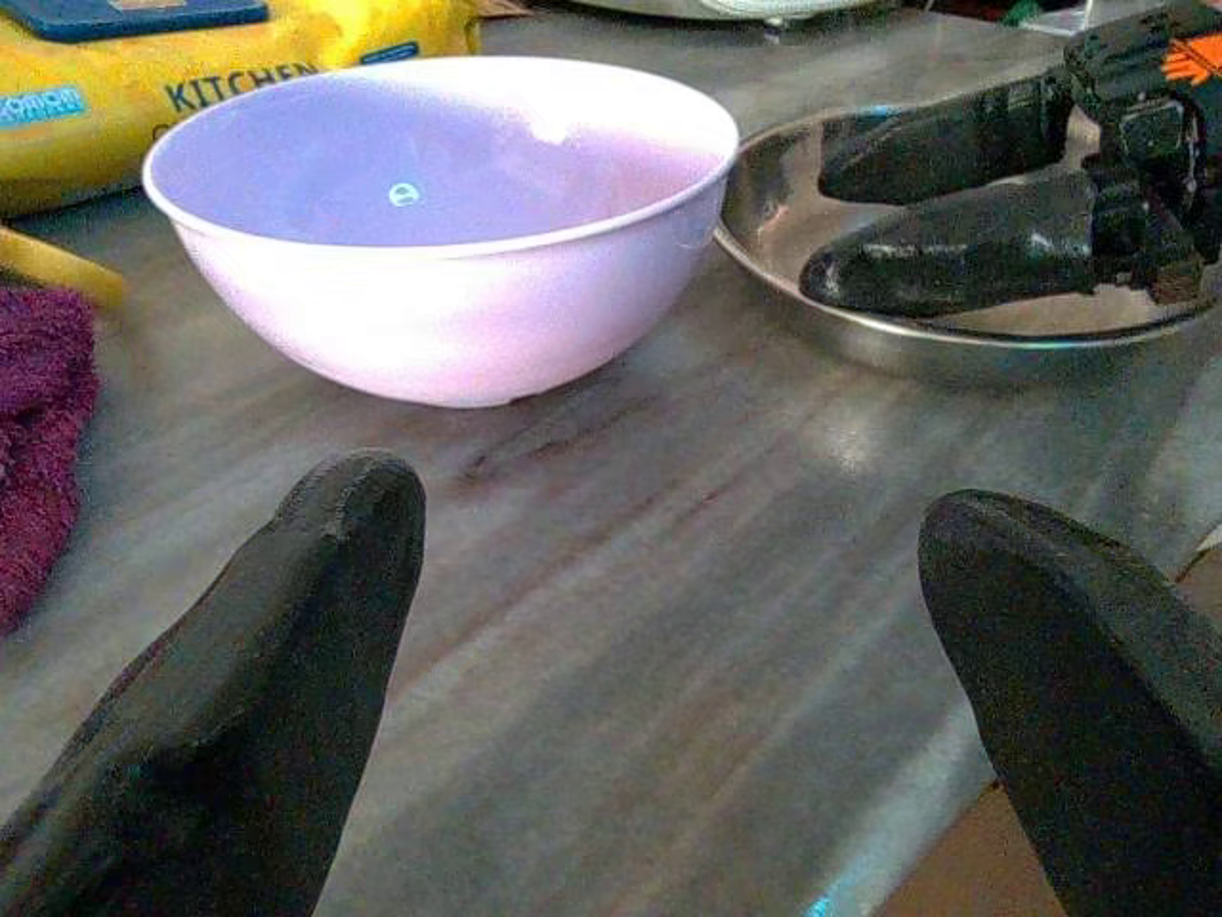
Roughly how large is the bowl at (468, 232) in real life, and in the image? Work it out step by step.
Physical size ~ 11.4 cm
Endpoints: (176, 232), (711, 232)
Size in the image = 711 - 176 = 535 px
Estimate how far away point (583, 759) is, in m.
0.133
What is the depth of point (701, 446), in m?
0.195
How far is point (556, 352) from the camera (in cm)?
17.5
